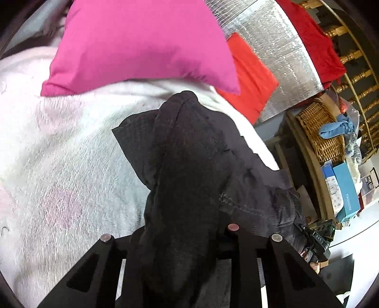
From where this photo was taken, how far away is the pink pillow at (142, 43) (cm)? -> 13.1 cm
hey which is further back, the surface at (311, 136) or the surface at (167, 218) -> the surface at (311, 136)
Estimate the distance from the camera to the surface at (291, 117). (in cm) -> 79.4 cm
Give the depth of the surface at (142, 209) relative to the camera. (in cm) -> 14.4 cm
